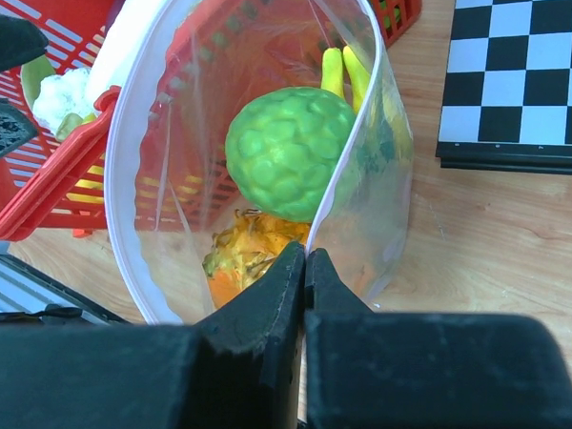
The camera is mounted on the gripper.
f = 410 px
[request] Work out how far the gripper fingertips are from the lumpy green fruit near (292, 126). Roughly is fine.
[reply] My estimate: 0.07 m.
